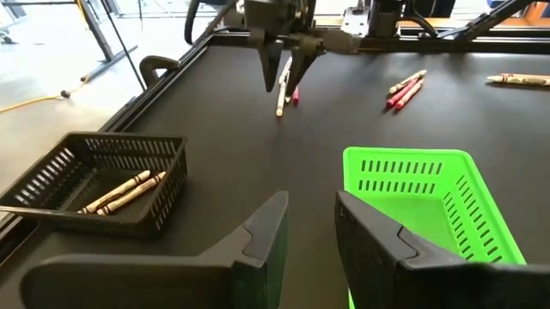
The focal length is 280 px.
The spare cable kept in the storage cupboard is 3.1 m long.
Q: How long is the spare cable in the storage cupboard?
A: 3.1 m
Q: Now determine: the surface at x=469, y=112 or the surface at x=18, y=71, which is farther from the camera? Tell me briefly.
A: It would be the surface at x=18, y=71.
Q: The green bin at pixel x=430, y=193 closer than the black bin at pixel x=94, y=175?
A: yep
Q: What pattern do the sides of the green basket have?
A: Rows of narrow slots
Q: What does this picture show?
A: A robot gripper is over a dark table with a black basket, a bright green basket and some crayons, and another robot arm is at the far side.
Q: closer to camera: the surface at x=527, y=244 or the surface at x=523, y=137? Tell me briefly.
A: The surface at x=527, y=244 is closer to the camera.
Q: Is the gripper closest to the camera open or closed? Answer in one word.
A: Open
